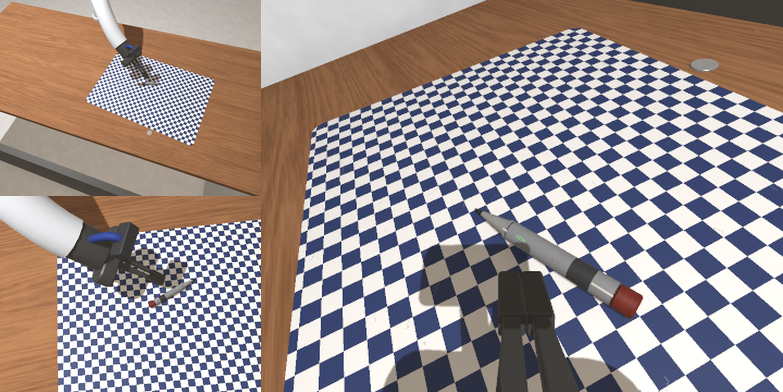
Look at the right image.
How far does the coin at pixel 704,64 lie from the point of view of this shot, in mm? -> From the viewpoint of this photo, the coin at pixel 704,64 is 282 millimeters away.
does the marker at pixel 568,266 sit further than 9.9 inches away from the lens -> No.
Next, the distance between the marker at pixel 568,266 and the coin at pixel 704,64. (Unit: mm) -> As the crow flies, the marker at pixel 568,266 to the coin at pixel 704,64 is 256 millimeters.
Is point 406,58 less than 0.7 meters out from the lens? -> Yes.
